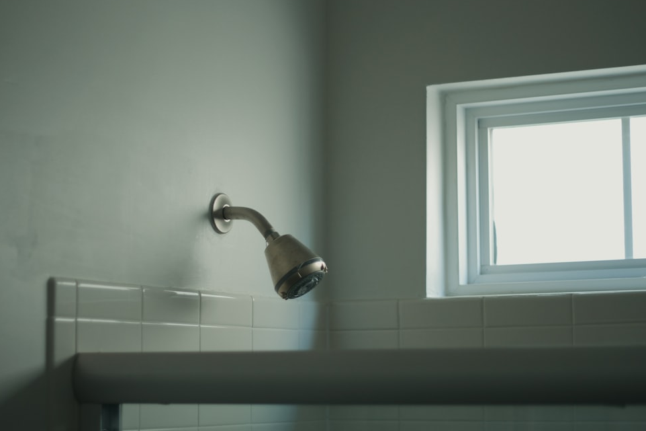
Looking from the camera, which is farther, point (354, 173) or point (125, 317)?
point (354, 173)

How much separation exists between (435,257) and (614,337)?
0.53 m

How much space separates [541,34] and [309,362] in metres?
1.42

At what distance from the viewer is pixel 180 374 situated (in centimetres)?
131

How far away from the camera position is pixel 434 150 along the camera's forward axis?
2403mm

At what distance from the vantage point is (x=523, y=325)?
2.18 m

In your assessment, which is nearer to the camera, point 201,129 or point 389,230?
point 201,129

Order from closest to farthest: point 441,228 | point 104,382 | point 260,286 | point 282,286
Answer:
point 104,382, point 282,286, point 260,286, point 441,228

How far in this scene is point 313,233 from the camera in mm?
2369

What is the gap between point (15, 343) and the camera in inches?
50.5

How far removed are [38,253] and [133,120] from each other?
37 cm

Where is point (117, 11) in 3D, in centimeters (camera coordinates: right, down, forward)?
(-39, -39, 158)

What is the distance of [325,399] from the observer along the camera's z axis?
3.94ft

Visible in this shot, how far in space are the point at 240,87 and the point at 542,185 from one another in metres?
0.98

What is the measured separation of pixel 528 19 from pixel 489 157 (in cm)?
42

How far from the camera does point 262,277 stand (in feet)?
6.75

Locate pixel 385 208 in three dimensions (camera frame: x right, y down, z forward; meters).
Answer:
(0.18, -0.02, 2.39)

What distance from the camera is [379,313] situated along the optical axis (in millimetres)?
2337

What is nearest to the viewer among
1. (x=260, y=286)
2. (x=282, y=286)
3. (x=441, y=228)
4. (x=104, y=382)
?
(x=104, y=382)

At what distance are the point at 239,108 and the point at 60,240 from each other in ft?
2.37

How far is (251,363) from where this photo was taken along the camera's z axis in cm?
126

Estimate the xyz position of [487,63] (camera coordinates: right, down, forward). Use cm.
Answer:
(46, -42, 232)
